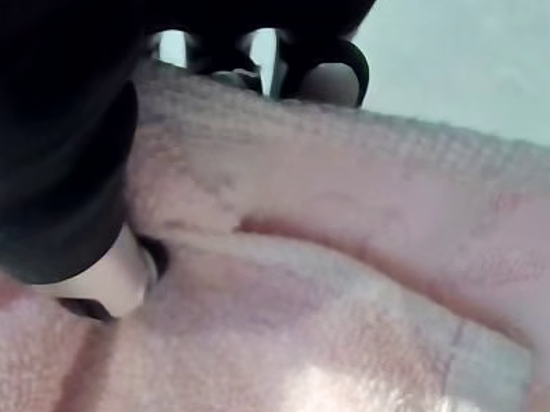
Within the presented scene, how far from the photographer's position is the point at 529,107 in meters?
0.239

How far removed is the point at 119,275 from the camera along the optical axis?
9.2 centimetres

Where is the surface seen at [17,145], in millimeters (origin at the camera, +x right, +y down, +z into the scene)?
(-37, -9, 56)

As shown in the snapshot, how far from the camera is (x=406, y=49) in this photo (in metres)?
0.220

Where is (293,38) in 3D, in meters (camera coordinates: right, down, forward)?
(0.004, -0.041, 0.106)

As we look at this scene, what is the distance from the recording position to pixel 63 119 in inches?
2.24

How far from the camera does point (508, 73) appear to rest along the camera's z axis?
0.781 feet

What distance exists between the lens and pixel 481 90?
23.1 cm

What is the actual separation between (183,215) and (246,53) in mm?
46

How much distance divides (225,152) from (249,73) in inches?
0.96

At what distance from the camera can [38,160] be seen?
0.200ft

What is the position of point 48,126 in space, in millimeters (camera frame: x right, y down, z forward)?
(-32, -11, 56)

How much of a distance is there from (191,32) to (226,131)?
0.083ft

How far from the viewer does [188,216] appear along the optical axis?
4.29 inches

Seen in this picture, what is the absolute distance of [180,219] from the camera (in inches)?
4.27
